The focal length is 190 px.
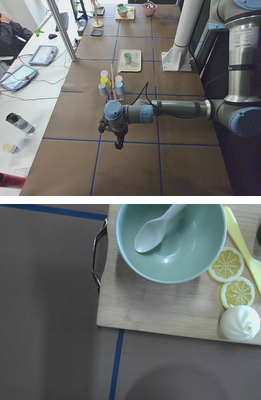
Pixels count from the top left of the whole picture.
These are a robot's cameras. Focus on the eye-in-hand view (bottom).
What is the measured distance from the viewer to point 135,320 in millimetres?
315

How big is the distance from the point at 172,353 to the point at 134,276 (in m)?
0.149

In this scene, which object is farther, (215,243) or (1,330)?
(1,330)

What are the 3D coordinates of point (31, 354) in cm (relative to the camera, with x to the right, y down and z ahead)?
(-17.4, 9.3, 32.9)

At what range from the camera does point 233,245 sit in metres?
0.310

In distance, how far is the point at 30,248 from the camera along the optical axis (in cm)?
31.4

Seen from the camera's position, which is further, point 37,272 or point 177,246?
point 37,272

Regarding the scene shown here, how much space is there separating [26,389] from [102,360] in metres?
0.146

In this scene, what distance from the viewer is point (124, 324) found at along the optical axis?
315 mm

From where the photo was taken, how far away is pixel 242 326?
11.24 inches

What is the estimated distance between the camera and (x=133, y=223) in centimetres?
26.3

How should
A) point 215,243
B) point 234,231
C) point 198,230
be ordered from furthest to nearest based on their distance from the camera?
point 234,231, point 198,230, point 215,243

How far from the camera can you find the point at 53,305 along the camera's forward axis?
322 mm

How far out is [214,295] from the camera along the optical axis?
31.5 cm

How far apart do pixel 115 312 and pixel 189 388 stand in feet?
0.626

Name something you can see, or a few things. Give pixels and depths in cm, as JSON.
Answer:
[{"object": "pale green bowl", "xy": [175, 248], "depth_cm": 28.6}, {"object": "white spoon", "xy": [156, 230], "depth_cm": 26.7}, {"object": "wooden cutting board", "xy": [163, 314], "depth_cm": 31.6}]

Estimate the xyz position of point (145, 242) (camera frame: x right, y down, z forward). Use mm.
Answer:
(22, -86, 275)

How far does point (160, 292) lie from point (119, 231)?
122 mm
